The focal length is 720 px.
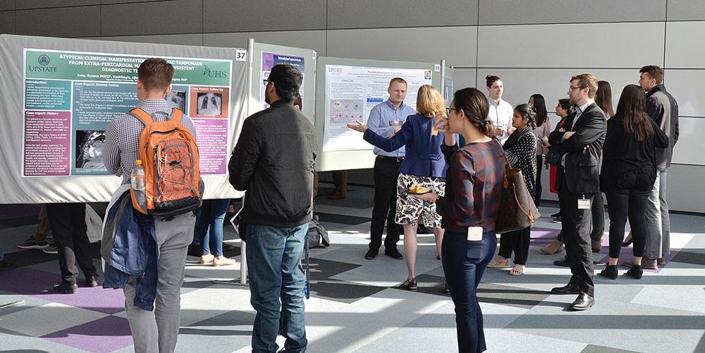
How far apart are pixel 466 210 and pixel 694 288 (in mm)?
3374

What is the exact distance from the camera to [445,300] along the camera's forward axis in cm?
538

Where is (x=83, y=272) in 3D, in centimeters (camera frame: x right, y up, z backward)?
(-210, -75, -561)

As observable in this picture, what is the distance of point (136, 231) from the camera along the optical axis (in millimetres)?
3387

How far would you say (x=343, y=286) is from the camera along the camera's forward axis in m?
5.71

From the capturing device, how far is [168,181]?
3373 millimetres

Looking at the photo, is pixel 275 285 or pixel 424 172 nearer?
pixel 275 285

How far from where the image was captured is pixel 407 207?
5.54 m

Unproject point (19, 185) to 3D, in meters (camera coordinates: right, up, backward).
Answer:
(-2.32, -0.06, -5.00)

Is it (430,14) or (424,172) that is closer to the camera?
(424,172)

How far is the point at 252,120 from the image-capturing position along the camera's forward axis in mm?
3557

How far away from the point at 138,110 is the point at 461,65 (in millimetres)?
8511

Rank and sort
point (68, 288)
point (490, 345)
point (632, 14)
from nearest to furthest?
point (490, 345) → point (68, 288) → point (632, 14)

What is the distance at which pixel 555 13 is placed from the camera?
34.5ft

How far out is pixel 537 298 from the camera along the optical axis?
548 cm

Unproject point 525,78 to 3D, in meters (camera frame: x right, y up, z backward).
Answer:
(2.61, 1.47, -10.80)

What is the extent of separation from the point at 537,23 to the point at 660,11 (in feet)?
5.55

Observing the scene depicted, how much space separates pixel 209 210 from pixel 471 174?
3.34 m

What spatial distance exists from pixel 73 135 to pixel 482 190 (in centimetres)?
301

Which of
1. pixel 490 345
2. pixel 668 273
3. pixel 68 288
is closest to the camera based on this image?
pixel 490 345

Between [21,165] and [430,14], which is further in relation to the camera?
[430,14]

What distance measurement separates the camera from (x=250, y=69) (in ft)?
18.3

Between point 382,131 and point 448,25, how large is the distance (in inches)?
207
